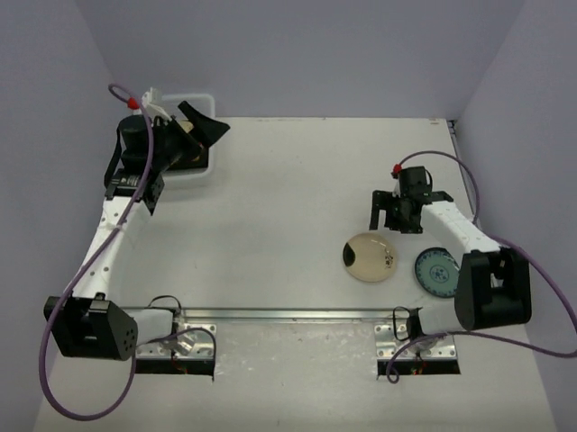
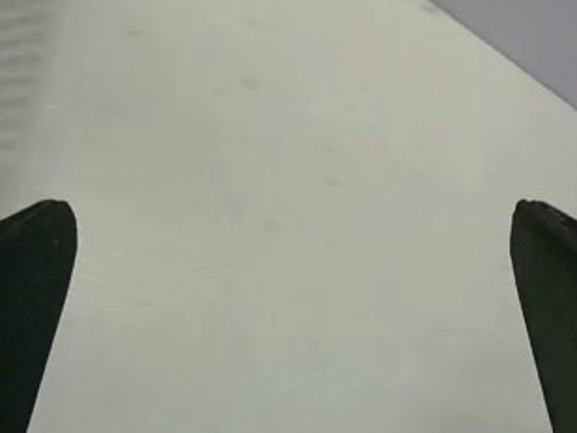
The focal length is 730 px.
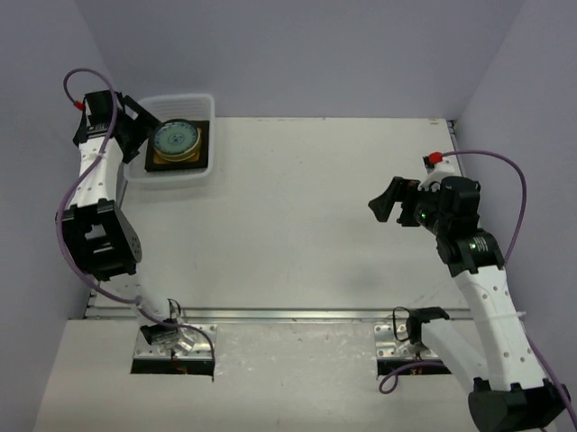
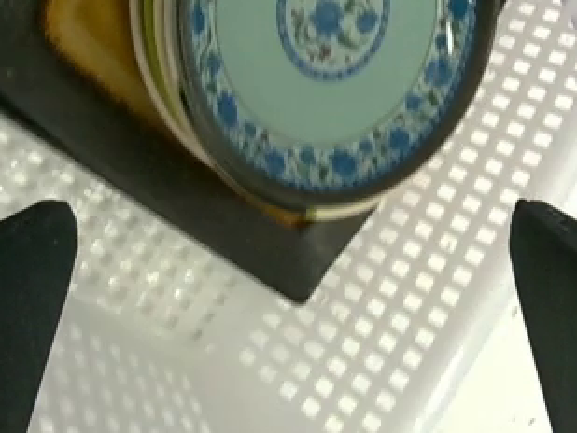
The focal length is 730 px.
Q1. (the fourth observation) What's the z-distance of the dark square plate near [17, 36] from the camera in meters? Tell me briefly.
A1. The range from the camera to the dark square plate near [17, 36] is 0.237 metres.

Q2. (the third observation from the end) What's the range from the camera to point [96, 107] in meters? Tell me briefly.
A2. Seen from the camera, point [96, 107] lies at a depth of 0.440 metres.

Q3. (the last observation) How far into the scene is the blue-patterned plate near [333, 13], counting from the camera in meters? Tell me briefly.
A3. The camera sees the blue-patterned plate near [333, 13] at a depth of 0.269 metres.

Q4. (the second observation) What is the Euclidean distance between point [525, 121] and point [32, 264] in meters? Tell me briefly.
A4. The distance of point [525, 121] from point [32, 264] is about 0.705 metres.

